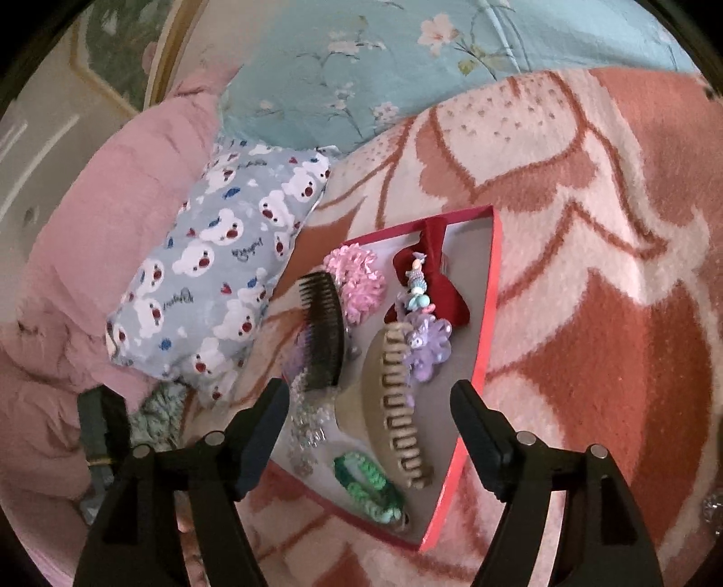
Operator: Determine the distance from the purple flower clip seen at (427, 343) to the pink scrunchie seen at (357, 280). Answer in centimeters.
Robot: 12.4cm.
Operator: How far does the red-rimmed tray seen at (490, 289) lie from the point of view of this shot, in centimeters?
Robot: 19.2cm.
Operator: the spot at (329, 105) or the purple flower clip seen at (427, 343) nearer to camera
Robot: The purple flower clip seen at (427, 343).
Operator: Checking: how far is the green crocheted clip seen at (366, 488) from the dark comb seen at (323, 329), in centimeters?
Robot: 15.9cm.
Operator: Does the gap between the lens and the green crocheted clip seen at (366, 488) exceed 10cm?
Robot: Yep.
